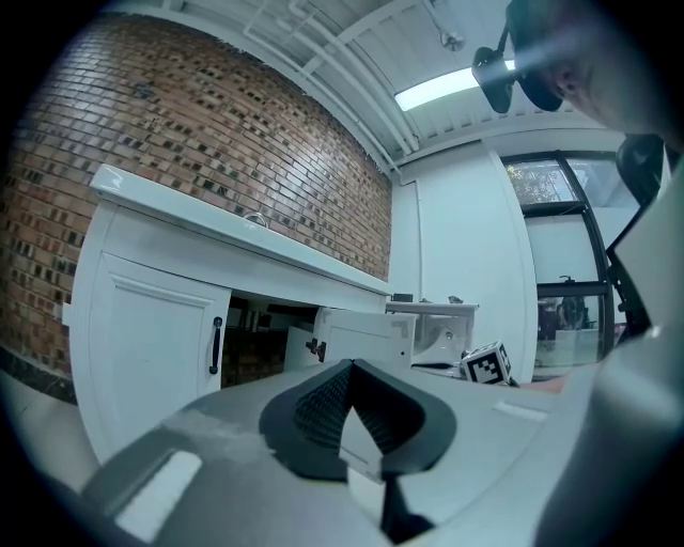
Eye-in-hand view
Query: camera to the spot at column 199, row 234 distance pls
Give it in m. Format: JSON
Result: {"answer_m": 0.259}
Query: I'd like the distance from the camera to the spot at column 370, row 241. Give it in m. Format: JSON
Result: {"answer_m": 1.476}
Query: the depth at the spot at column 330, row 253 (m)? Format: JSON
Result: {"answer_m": 1.124}
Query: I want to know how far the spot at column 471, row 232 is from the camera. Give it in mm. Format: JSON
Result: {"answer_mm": 1214}
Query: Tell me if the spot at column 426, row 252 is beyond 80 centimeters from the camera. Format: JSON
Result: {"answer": true}
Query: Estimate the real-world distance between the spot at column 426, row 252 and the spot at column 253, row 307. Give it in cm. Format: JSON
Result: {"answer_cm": 150.0}
